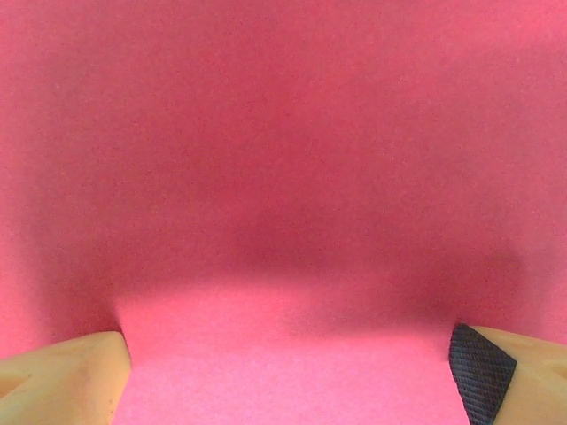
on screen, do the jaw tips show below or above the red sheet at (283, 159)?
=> below
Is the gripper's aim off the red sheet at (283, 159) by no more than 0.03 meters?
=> no
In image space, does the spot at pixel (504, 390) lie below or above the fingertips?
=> below
